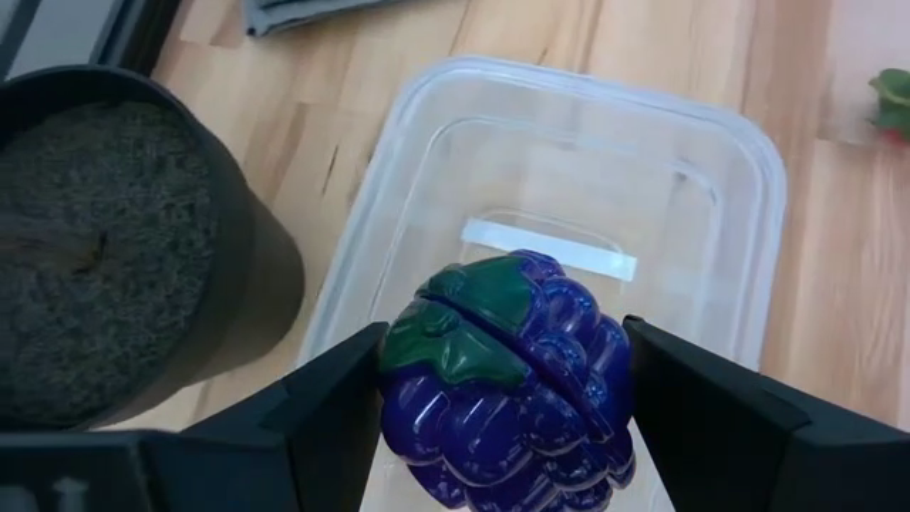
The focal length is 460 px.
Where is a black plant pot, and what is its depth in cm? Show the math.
Location: (114, 242)
Edge pixels: (152, 83), (152, 407)
Size in pixels = 407 − 83 = 324 px
Real size ≈ 10.5 cm
Distance from the camera = focal length × real size ÷ size in pixels = 460 × 10.5 ÷ 324 = 14.9 cm
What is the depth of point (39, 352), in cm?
15.0
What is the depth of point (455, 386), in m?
0.07
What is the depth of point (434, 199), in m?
0.23
